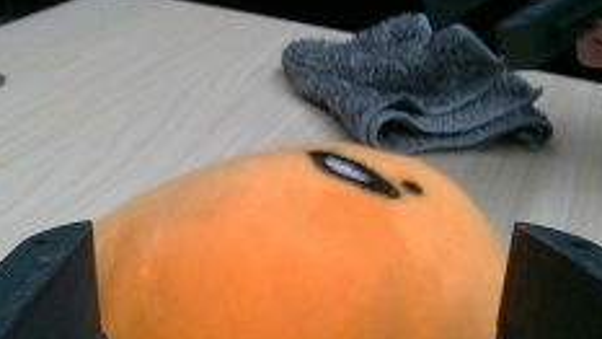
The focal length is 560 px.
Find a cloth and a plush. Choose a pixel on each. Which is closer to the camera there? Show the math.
Cloth: at (412, 89), depth ≈ 37.8 cm
Plush: at (285, 335), depth ≈ 10.5 cm
Comparison: 10.5 < 37.8
Answer: plush
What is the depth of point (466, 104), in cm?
36.3
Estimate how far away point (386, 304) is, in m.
0.112
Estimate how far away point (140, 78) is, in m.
0.432
